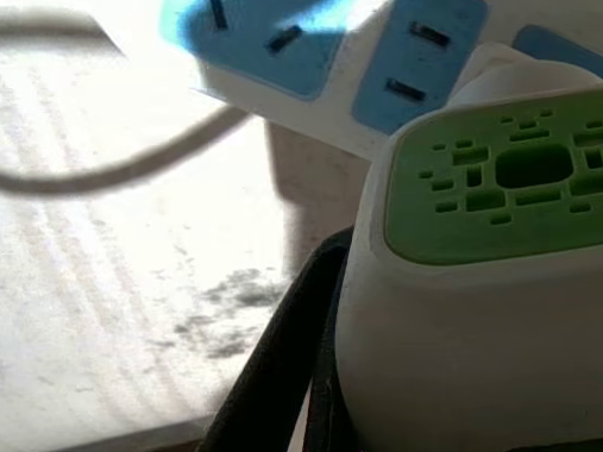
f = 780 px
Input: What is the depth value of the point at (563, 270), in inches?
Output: 3.0 in
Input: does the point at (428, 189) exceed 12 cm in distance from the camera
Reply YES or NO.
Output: NO
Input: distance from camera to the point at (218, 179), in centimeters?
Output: 21.9 cm
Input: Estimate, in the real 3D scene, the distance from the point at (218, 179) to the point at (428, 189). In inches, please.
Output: 5.1 in
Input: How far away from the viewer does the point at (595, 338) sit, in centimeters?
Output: 7.5 cm
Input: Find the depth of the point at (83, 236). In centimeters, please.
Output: 23.2 cm
